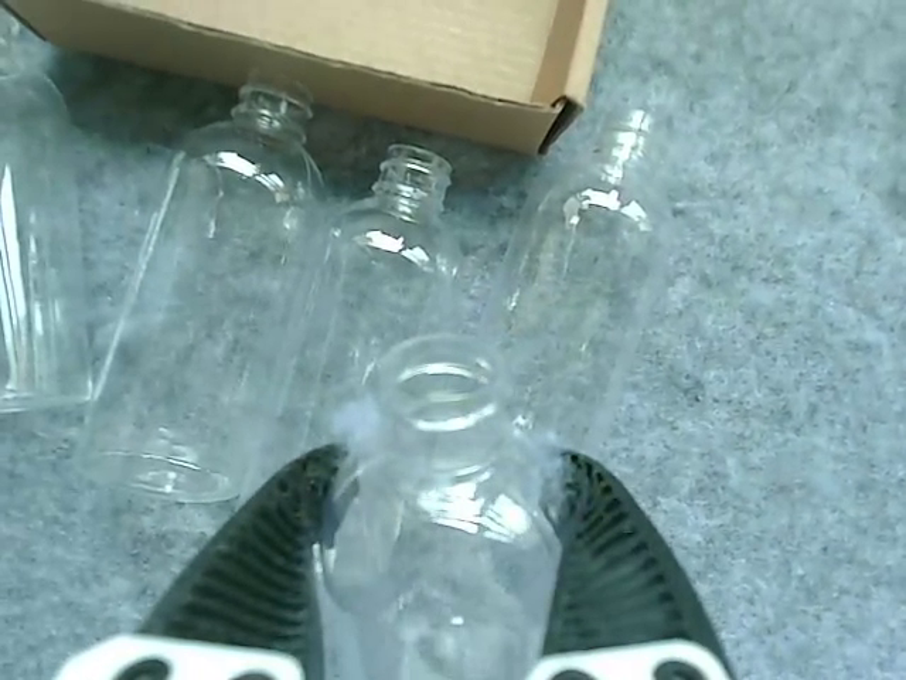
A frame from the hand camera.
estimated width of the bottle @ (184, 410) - 0.045 metres
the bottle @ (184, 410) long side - 0.119 metres
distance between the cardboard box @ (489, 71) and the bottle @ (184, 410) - 0.135 metres
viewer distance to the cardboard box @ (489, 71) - 0.193 metres
